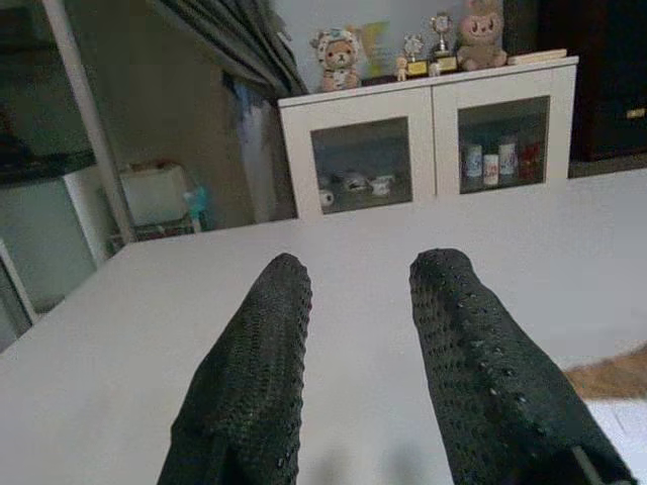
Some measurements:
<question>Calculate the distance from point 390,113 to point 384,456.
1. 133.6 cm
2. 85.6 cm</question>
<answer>2</answer>
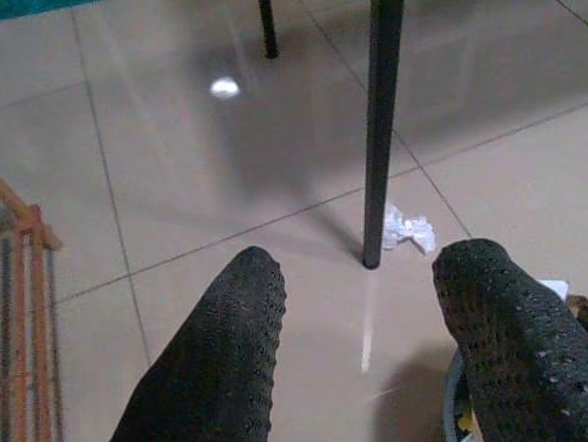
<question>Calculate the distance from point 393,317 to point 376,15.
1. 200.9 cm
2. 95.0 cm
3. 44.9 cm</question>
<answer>3</answer>
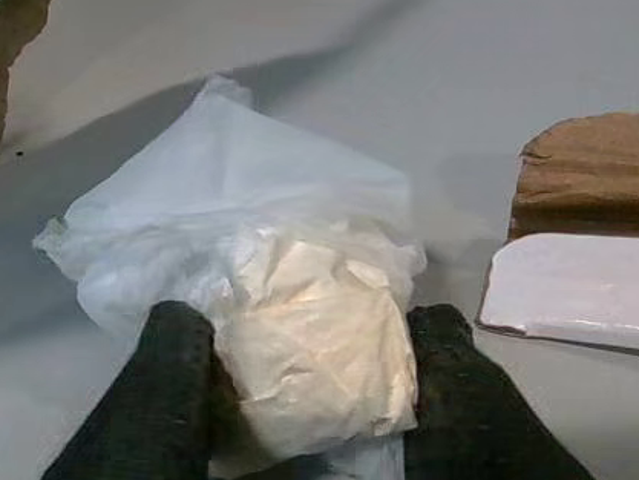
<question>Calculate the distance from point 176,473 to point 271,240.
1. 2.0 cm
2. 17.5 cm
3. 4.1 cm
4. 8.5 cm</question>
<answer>3</answer>
